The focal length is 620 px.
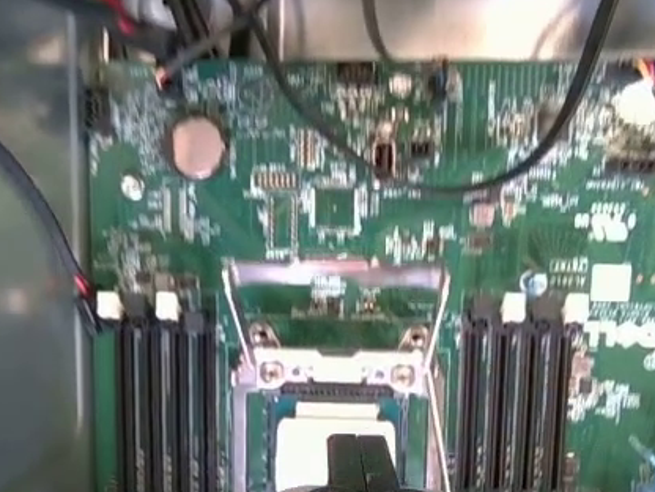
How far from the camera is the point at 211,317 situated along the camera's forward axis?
22.7 centimetres

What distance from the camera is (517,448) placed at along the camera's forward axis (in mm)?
221

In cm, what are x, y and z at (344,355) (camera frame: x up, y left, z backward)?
(-4.0, -0.6, -22.2)

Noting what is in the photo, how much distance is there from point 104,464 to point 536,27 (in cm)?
22.9

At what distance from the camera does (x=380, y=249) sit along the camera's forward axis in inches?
8.78

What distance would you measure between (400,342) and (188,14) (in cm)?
14.1

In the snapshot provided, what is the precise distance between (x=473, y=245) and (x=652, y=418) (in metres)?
0.091

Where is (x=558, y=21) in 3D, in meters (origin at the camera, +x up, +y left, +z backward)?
(0.081, -0.084, -0.231)

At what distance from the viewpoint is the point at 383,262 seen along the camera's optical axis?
22.3 cm

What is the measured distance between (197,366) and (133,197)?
6.6 cm

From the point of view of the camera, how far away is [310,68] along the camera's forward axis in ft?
0.726

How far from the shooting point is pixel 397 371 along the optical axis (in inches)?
8.59

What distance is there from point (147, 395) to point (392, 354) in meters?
0.092

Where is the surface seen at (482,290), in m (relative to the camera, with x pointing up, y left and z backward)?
(-0.016, -0.055, -0.222)

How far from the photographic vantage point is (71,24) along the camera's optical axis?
215 mm

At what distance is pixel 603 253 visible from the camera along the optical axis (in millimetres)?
220

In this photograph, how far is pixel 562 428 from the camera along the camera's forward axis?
21.9cm

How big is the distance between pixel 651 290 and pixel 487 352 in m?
0.061
